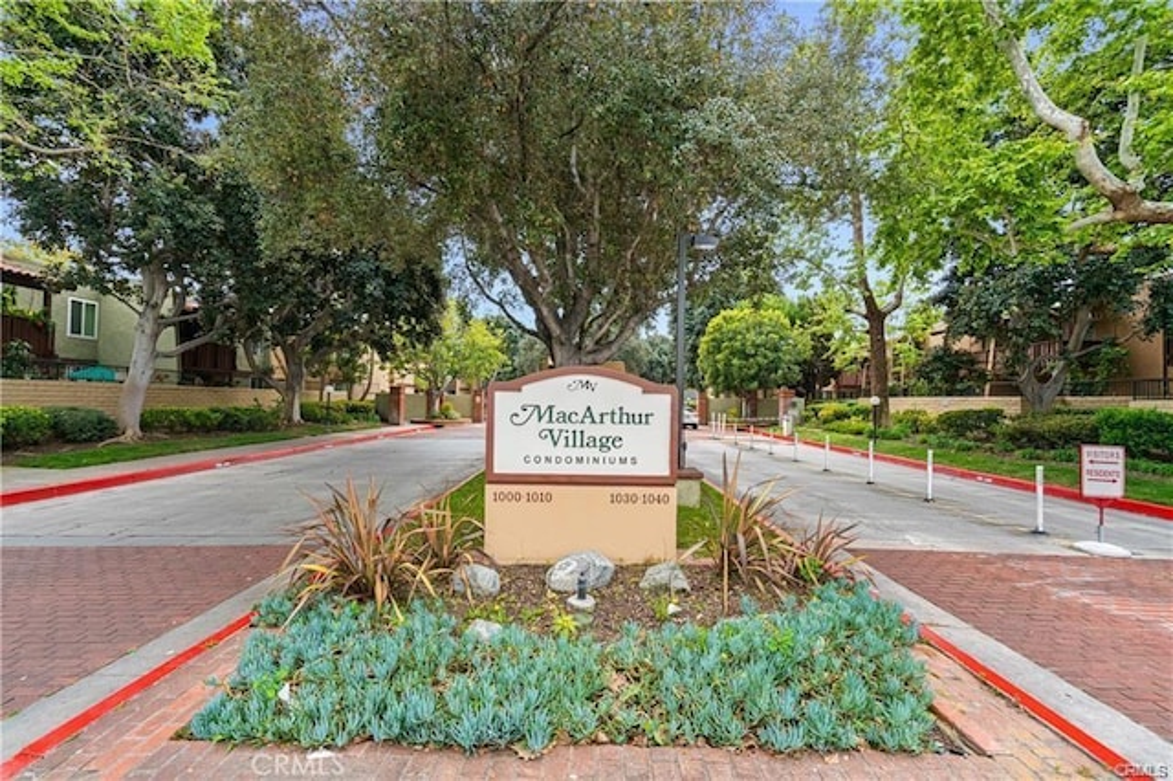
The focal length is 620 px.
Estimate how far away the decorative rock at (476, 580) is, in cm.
494.9
